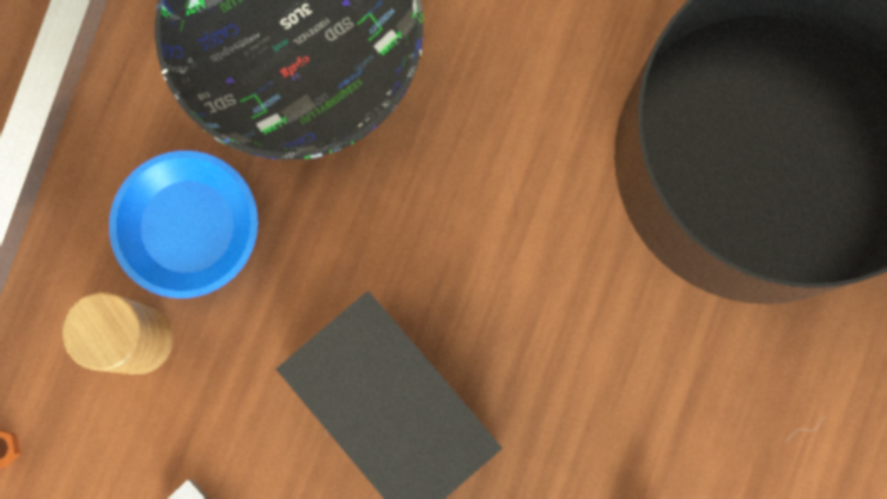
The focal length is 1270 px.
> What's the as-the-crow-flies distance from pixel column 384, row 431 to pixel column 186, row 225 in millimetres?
121
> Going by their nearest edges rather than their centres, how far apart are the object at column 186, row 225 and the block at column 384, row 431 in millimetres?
42
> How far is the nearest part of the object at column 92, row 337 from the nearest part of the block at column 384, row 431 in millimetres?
48
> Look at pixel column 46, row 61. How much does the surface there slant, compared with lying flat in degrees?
0
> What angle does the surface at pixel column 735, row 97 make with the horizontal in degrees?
0
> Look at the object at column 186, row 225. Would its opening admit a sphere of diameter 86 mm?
no
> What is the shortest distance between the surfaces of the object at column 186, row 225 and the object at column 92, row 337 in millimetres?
6
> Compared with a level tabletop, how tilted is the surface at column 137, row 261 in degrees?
41
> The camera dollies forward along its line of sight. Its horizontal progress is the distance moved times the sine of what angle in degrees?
7
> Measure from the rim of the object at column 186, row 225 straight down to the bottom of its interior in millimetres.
7
